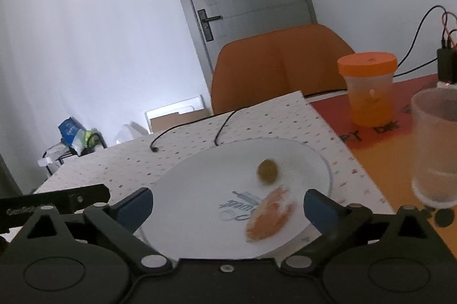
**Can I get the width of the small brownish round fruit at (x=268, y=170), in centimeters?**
2.6

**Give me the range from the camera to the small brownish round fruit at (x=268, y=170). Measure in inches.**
11.4

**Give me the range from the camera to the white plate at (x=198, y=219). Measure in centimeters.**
26.5

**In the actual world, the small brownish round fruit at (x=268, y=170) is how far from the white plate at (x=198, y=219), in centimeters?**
10.0

